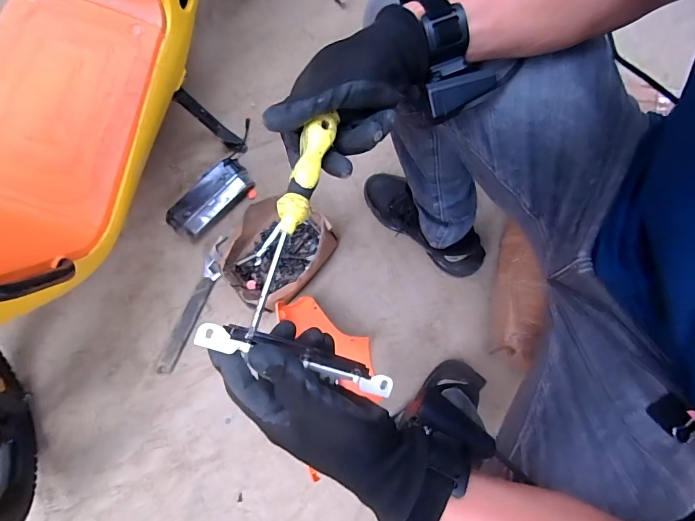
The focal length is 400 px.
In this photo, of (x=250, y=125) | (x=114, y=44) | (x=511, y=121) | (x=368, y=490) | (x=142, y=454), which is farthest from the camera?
(x=250, y=125)

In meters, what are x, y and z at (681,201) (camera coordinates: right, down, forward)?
(0.258, -0.046, 0.305)

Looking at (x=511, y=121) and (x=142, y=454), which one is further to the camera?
(x=142, y=454)

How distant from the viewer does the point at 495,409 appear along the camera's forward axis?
2.396 feet

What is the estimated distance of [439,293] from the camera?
0.783 metres

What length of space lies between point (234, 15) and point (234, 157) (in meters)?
0.367

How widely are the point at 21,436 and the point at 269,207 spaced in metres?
0.557

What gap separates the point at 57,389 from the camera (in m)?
0.771

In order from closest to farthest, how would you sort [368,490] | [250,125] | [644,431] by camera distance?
[368,490], [644,431], [250,125]

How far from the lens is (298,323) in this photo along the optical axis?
29.03 inches

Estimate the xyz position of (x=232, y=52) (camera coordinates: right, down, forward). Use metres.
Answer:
(-0.270, -0.488, 0.929)

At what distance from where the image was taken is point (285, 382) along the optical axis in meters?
0.272

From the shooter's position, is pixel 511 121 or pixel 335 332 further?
pixel 335 332

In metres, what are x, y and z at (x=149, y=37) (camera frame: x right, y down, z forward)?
(-0.312, -0.351, 0.622)

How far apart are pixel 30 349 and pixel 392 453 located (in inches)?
32.92

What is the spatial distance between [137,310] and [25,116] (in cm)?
39.2

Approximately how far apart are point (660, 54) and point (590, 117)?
588mm

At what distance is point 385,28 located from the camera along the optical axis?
1.055 ft

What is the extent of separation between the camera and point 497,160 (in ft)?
1.477

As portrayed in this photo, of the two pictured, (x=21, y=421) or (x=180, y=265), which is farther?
(x=180, y=265)

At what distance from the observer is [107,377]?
0.773 m

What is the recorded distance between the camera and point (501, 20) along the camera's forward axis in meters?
0.334

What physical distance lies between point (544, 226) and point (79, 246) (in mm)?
607
